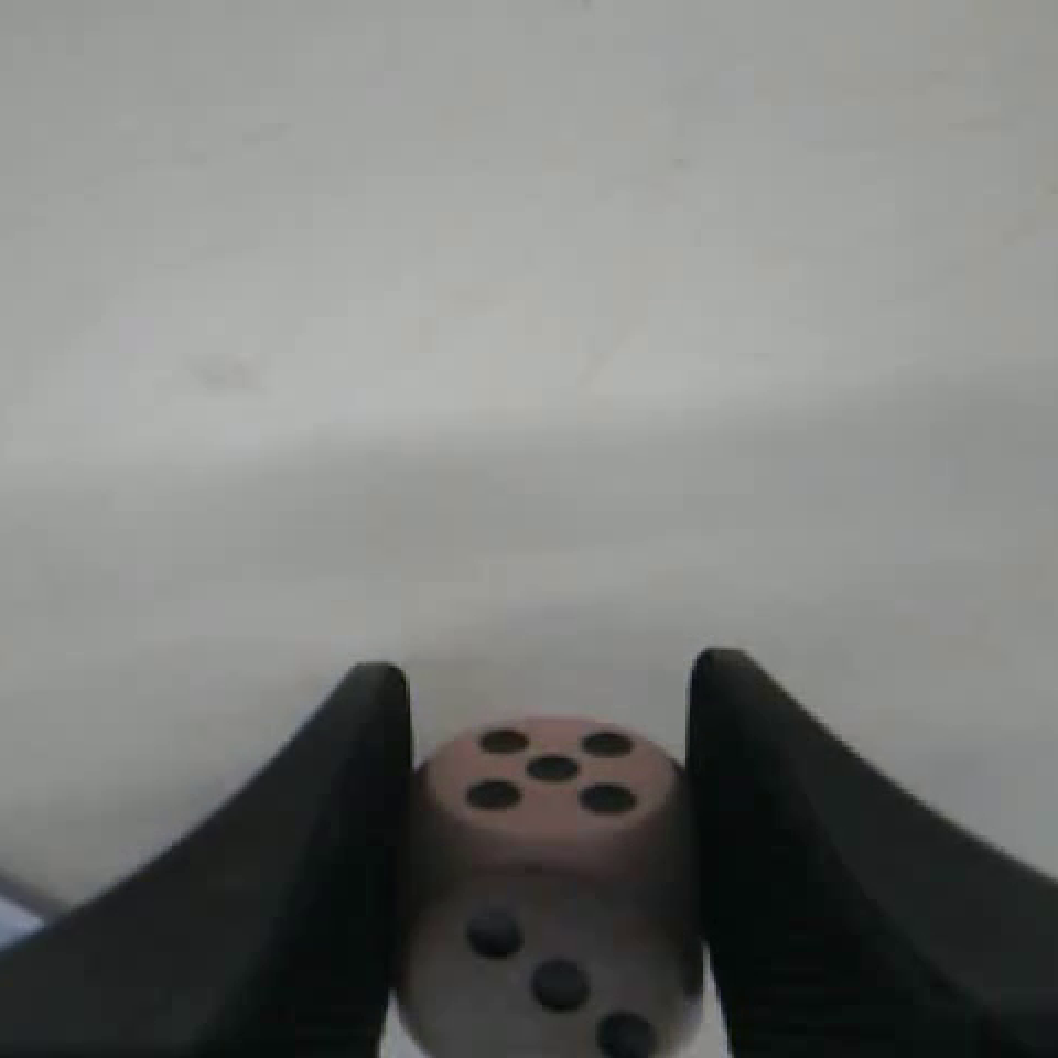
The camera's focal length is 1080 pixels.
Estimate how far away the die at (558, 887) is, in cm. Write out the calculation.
Actual span ≈ 2.8 cm
Endpoints: (404, 887), (695, 887)
Span in the image = 695 - 404 = 291 px
Distance from the camera = focal length * actual span / span in the image = 1080 * 2.8 / 291 = 10.4 cm
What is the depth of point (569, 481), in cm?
19.9
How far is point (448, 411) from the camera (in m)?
0.20
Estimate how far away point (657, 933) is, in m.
0.10
